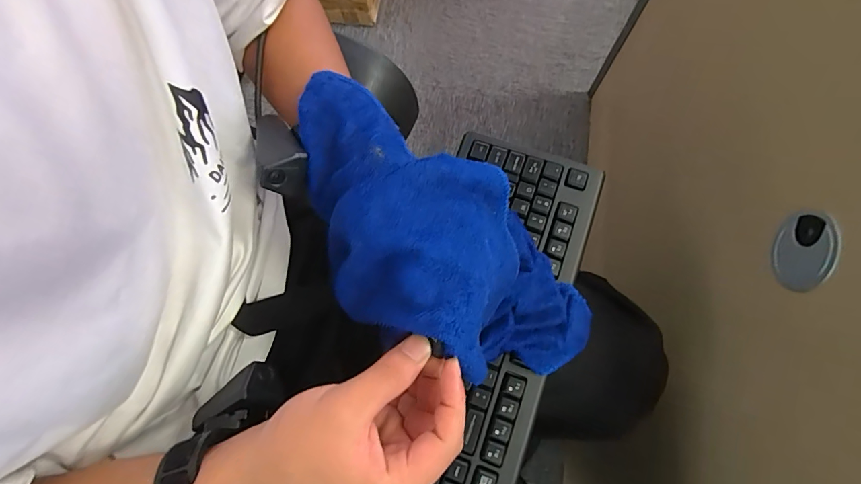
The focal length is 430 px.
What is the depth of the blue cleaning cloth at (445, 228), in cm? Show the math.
Edges: (301, 142), (591, 318)
Real size ≈ 25.5 cm
Apparent size = √((591 − 301)² + (318 − 142)²) = 339 px
Distance from the camera = focal length × real size ÷ apparent size = 430 × 25.5 ÷ 339 = 32.3 cm
